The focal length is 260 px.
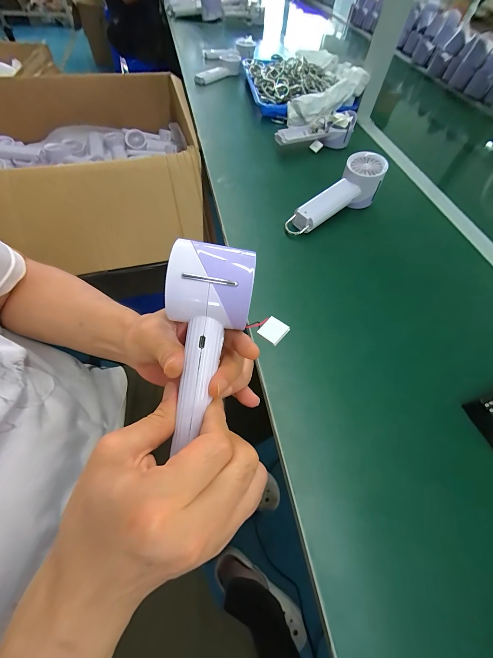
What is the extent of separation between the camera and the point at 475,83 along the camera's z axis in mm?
762

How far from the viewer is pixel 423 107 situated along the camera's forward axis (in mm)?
877

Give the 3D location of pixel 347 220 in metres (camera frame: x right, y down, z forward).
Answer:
(0.173, -0.186, 0.440)

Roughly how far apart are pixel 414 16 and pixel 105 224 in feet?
4.52

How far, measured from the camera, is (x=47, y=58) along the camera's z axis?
1.35m

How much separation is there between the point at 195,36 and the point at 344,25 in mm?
817

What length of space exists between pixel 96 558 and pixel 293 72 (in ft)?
3.03

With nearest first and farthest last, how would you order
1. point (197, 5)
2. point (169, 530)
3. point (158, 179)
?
point (169, 530), point (158, 179), point (197, 5)

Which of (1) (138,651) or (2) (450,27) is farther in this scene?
(2) (450,27)

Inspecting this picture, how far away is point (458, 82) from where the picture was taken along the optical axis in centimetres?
78.7

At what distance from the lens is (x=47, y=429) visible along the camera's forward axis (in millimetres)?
270

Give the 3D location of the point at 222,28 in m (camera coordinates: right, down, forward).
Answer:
(-0.103, -1.298, 1.108)

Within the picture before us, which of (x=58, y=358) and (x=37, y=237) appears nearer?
(x=58, y=358)

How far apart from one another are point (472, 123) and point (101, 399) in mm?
1212

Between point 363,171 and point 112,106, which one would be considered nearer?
point 363,171

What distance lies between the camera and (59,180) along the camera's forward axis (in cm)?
48.8

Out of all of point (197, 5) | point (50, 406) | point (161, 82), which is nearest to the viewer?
point (50, 406)

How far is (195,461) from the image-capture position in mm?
143

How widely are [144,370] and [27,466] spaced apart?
135 mm

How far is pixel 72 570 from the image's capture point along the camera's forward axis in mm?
134

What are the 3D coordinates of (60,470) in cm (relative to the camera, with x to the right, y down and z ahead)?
(-19.2, 14.6, 26.4)

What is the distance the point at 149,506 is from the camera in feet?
0.41

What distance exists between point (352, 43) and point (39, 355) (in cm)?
184.9
